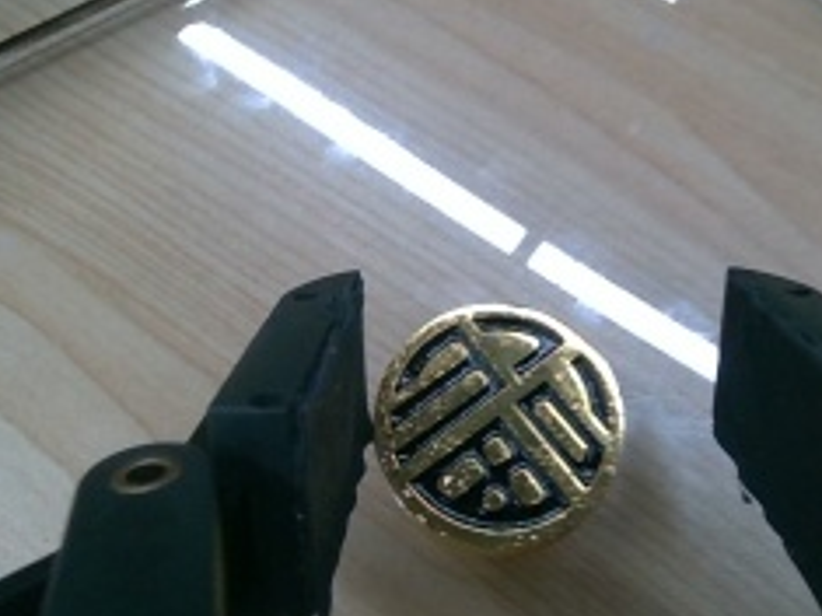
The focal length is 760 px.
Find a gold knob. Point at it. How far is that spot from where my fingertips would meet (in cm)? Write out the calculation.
Where the fingertips would meet: at (538, 317), depth ≈ 11.2 cm
Gold knob: at (498, 425), depth ≈ 9.1 cm
Forward = object depth − fingertip depth = 9.1 − 11.2 = -2.1 cm
Right of the fingertips ≈ -0.6 cm
Down from the fingertips ≈ 1.2 cm
Total distance = √(forward² + right² + down²) = √((-2.1)² + (-0.6)² + 1.2²) = 2.5 cm
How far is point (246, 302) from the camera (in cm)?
13.8
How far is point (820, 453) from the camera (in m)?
0.07
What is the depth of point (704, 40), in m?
0.17
